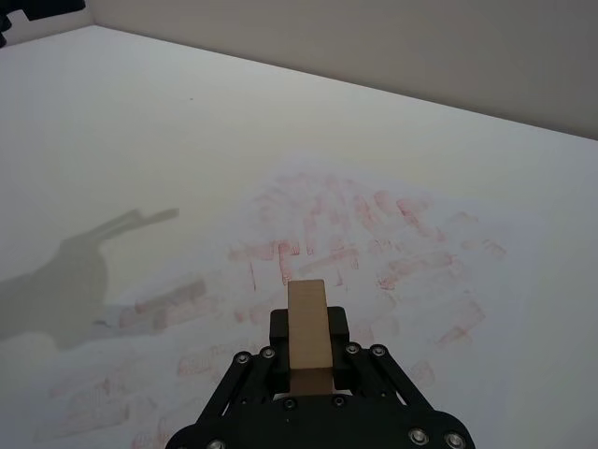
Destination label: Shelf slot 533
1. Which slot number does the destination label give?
The label gives slot number 533.
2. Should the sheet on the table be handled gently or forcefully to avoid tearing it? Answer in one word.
Gently
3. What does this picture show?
A black gripper holds a wooden block above a white surface with a sheet of paper covered in faint red smudges.
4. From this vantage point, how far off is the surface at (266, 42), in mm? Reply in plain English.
Looking through the camera, the surface at (266, 42) is about 496 mm away.
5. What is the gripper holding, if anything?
A rectangular wooden block
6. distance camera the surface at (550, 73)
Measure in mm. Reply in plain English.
The distance from the camera to the surface at (550, 73) is 329 mm.
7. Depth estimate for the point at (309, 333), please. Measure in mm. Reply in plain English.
The distance from the camera to the point at (309, 333) is 157 mm.
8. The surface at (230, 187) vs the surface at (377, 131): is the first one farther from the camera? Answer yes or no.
No
